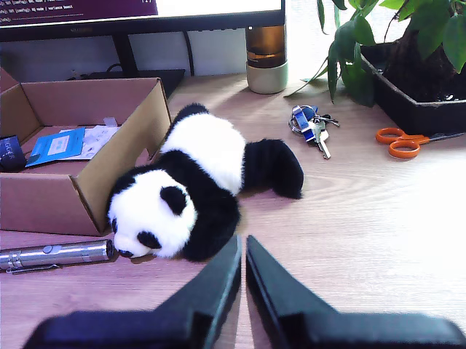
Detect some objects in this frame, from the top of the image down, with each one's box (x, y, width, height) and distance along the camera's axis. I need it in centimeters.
1. potted green plant: [307, 0, 159, 133], 40.1 cm
2. black computer monitor: [0, 0, 285, 81], 45.6 cm
3. amber glass bottle: [245, 25, 41, 43], 47.6 cm
4. cardboard box: [0, 71, 171, 165], 27.0 cm
5. panda plush toy: [107, 103, 197, 158], 25.8 cm
6. bunch of keys: [288, 105, 52, 54], 40.3 cm
7. orange scissors: [376, 127, 90, 32], 36.6 cm
8. blue packet: [25, 127, 60, 40], 42.8 cm
9. silver metal flashlight: [0, 239, 114, 35], 27.0 cm

